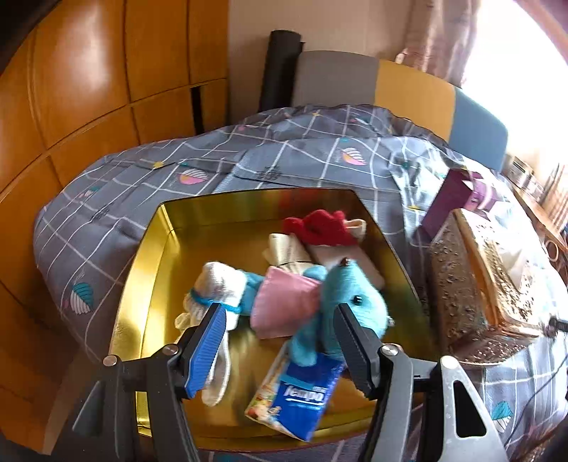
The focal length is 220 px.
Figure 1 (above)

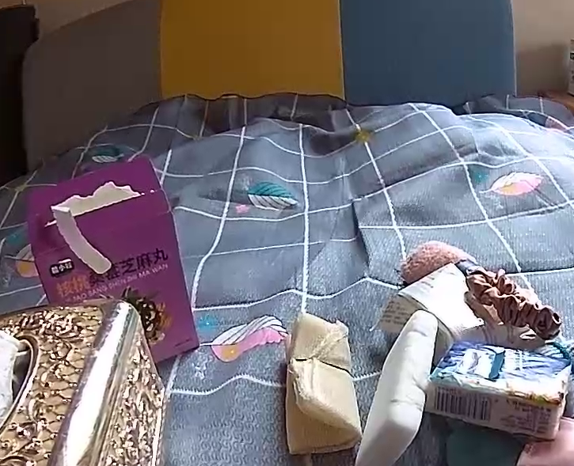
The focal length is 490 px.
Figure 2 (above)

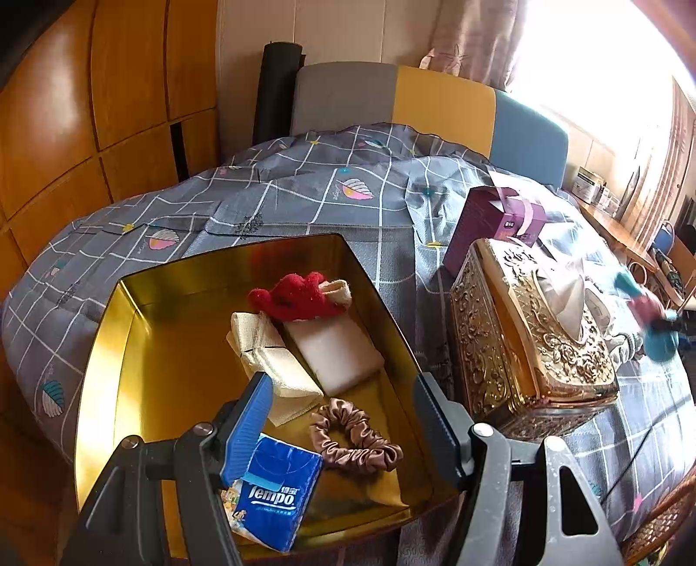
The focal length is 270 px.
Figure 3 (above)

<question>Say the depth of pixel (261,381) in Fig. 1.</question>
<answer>17.2cm</answer>
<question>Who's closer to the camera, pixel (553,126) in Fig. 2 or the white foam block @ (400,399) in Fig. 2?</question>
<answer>The white foam block @ (400,399) in Fig. 2</answer>
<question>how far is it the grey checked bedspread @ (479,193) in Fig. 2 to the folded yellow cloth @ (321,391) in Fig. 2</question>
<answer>37.0cm</answer>
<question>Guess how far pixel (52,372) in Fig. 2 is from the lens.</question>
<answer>20.7cm</answer>
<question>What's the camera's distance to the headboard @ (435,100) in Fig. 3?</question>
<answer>70.5cm</answer>
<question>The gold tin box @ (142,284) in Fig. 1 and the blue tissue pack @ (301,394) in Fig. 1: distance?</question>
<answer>19.7cm</answer>
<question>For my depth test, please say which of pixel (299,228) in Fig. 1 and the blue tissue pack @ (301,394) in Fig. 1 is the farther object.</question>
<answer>Pixel (299,228) in Fig. 1</answer>
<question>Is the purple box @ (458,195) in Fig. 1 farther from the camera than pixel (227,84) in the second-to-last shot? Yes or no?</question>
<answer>No</answer>
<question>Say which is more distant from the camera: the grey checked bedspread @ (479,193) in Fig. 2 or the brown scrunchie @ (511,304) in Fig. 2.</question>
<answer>The grey checked bedspread</answer>
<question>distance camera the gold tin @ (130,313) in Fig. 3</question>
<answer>24.8cm</answer>
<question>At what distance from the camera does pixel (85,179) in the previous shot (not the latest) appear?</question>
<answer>33.4cm</answer>
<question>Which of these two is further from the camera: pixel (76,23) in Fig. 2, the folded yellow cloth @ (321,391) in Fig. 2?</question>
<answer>Pixel (76,23) in Fig. 2</answer>
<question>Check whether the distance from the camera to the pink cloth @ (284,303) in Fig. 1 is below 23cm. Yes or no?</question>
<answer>Yes</answer>
